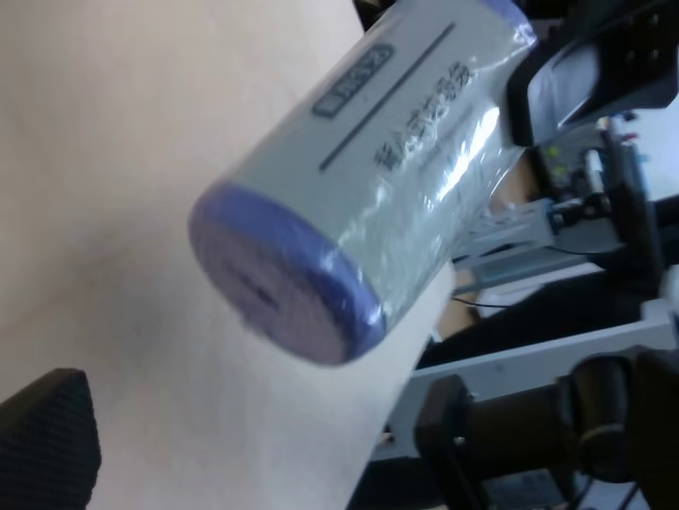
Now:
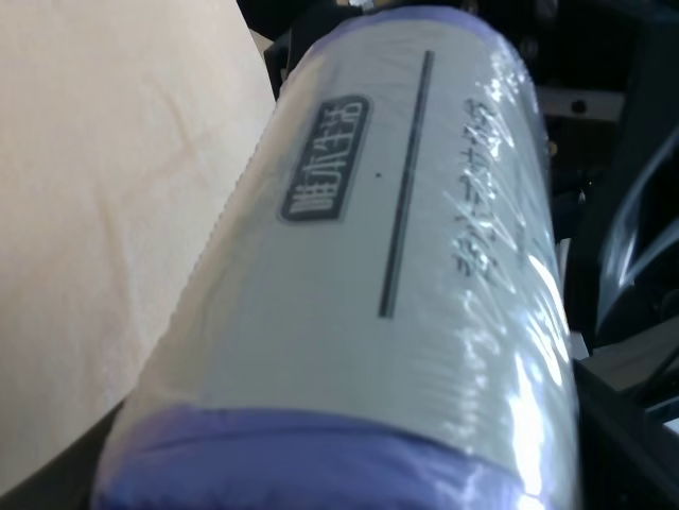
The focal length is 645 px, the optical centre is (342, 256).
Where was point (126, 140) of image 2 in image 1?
[255, 126]
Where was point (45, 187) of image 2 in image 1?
[191, 154]
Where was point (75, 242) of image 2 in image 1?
hidden
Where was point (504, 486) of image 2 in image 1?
moved
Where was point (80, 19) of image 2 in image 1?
[224, 24]
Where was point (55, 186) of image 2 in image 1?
[199, 154]
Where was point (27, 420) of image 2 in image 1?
[168, 331]
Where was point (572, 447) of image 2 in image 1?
moved
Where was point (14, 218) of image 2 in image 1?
[167, 174]
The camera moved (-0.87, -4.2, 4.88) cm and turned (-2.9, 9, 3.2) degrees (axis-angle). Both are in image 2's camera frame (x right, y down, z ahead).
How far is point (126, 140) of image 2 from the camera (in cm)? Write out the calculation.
In image 1: (255, 126)
Lens distortion: small
Without the rotation = (255, 126) rotated by (2.9, -9, -3.2) degrees = (139, 95)
Shift in y = 95 − 140 = -45 px
Pixels from centre = 95 − 256 = -161 px
Depth = (focal length × move down − pixels from centre × move ahead) / shift = (645 × (-4.2) − (-161) × 4.88) / (-45) = (-2709 − (-785.68)) / (-45) = -1923.32 / (-45) = 42.7 cm
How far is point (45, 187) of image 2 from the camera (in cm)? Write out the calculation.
In image 1: (191, 154)
Lens distortion: small
Without the rotation = (191, 154) rotated by (2.9, -9, -3.2) degrees = (70, 126)
Shift in y = 126 − 187 = -61 px
Pixels from centre = 126 − 256 = -130 px
Depth = (focal length × move down − pixels from centre × move ahead) / shift = (645 × (-4.2) − (-130) × 4.88) / (-61) = (-2709 − (-634.4)) / (-61) = -2074.6 / (-61) = 34.0 cm
